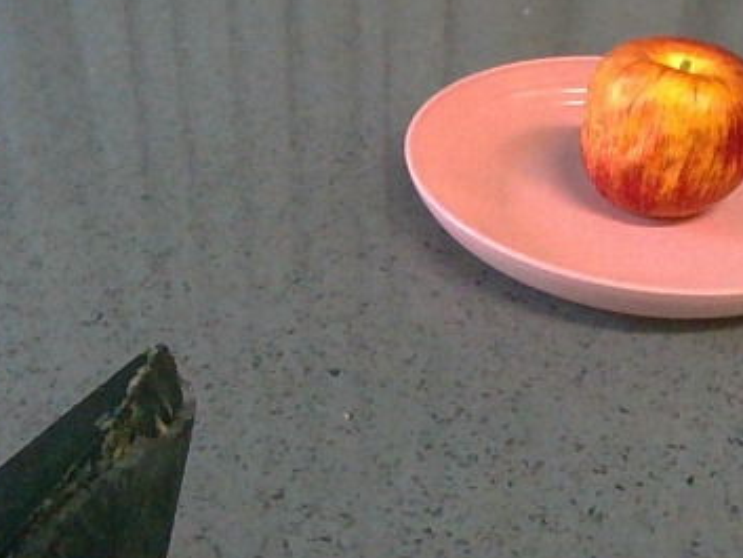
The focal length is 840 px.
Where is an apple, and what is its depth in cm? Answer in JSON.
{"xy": [674, 129], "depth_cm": 29.9}
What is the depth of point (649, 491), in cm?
22.7
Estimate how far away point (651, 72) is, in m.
0.307
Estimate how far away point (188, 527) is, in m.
0.215
